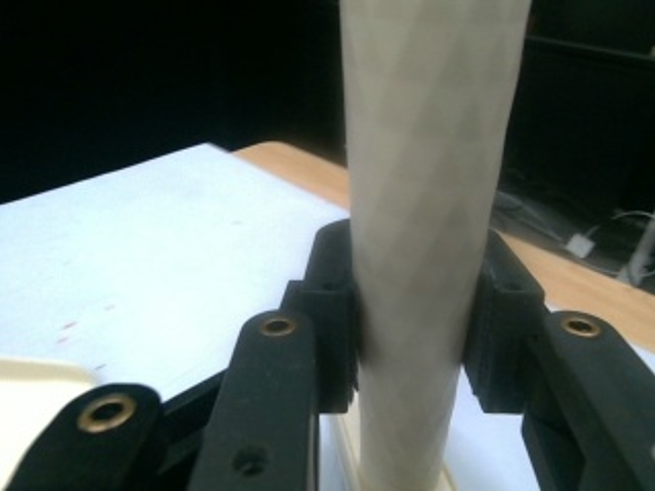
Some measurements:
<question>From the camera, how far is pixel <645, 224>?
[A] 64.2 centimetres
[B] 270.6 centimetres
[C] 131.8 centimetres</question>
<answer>[C]</answer>
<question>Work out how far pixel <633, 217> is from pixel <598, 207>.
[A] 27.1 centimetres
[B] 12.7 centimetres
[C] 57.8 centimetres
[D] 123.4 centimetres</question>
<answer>[B]</answer>
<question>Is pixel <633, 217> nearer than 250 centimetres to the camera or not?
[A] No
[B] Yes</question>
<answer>[B]</answer>
